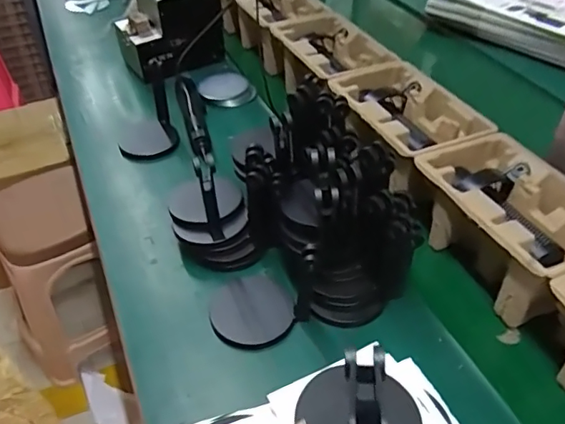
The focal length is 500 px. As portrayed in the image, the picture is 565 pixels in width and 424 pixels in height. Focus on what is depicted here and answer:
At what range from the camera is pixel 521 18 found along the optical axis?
107.2 centimetres

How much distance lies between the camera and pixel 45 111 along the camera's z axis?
1.571 metres

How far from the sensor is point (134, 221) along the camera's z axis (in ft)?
2.342

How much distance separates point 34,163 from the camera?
4.655 feet

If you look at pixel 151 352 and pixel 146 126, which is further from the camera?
pixel 146 126

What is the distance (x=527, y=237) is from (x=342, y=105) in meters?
0.268

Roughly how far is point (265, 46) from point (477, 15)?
47.6cm

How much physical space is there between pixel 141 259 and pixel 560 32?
3.036ft

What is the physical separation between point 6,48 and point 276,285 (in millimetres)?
2297

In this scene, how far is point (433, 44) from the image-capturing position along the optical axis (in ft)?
4.465

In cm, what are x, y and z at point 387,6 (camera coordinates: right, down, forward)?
(27.8, -54.6, 140.9)

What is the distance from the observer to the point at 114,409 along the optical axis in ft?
3.942

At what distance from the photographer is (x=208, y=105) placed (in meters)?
0.931

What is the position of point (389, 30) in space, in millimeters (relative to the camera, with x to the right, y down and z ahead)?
(291, -495, 1439)

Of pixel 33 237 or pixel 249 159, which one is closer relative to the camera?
pixel 249 159

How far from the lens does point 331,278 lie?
56.7cm

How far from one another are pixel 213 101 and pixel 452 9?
598 mm

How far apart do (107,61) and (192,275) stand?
0.664 m

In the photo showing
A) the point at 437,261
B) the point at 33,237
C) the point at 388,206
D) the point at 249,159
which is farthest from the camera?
the point at 33,237

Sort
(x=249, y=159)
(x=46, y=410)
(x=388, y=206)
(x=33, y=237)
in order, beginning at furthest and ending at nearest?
1. (x=33, y=237)
2. (x=46, y=410)
3. (x=249, y=159)
4. (x=388, y=206)

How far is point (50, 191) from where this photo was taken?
127.4 cm

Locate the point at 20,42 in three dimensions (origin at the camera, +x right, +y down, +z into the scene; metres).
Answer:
(-1.222, -0.782, 2.335)

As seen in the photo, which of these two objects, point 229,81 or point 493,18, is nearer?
point 229,81
